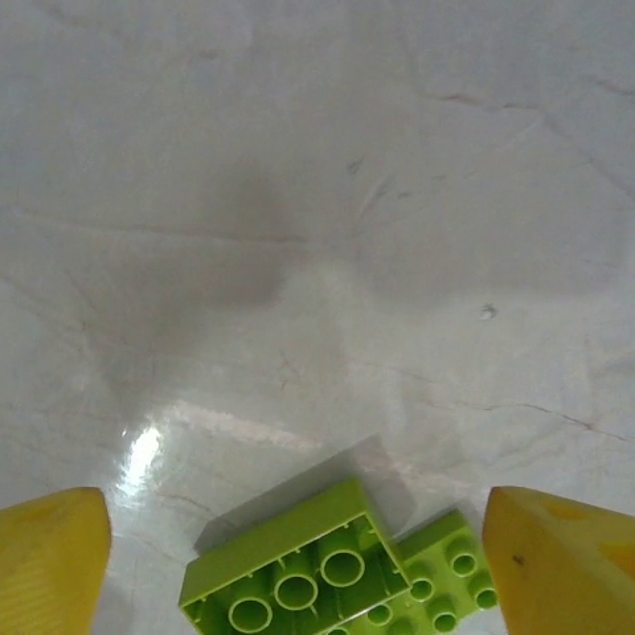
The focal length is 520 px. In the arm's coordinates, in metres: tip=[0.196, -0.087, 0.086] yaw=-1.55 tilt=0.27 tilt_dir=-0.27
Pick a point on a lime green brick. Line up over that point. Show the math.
Lime green brick: at (308, 569)
Where the gripper would land: (275, 389)
Error right in the image ≈ 0.009 m
Error up in the image ≈ -0.053 m
Image right, in the arm's axes = (cos(yaw), sin(yaw)) = (cos(-1.55), sin(-1.55)) = (0.021, -1.000)
Image up, in the arm's axes = (-sin(yaw), cos(yaw)) = (1.000, 0.021)
Move = error right · image right + error up · image up = 0.009 · (0.021, -1.000) + (-0.053) · (1.000, 0.021) = (-0.053, -0.010) m
New position = tip + move = (0.196, -0.087) + (-0.053, -0.010) = (0.143, -0.097) m
Length of the move = √((-0.053)² + (-0.010)²) = 0.054 m
Already lined up (within 0.02 m)? 0.054 ≥ 0.02, so no
